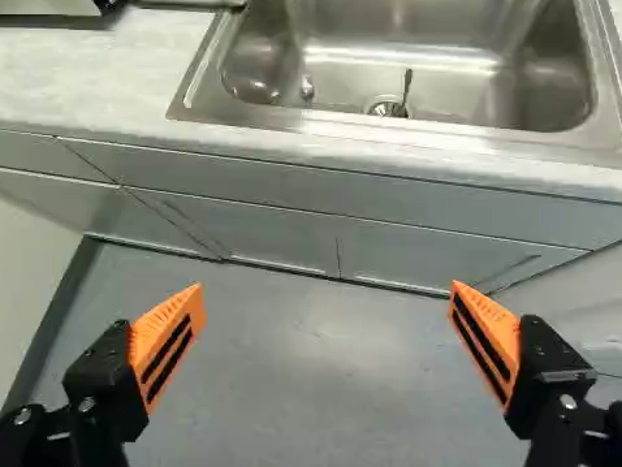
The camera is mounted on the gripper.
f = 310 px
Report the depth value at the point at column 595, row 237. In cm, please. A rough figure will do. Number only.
47
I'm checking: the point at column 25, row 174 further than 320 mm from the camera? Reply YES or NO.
YES
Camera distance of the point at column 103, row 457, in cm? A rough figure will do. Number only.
9
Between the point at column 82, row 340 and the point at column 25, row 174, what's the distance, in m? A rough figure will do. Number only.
0.81
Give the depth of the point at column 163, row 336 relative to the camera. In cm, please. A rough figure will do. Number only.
14
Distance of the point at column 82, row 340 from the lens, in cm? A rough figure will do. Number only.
125
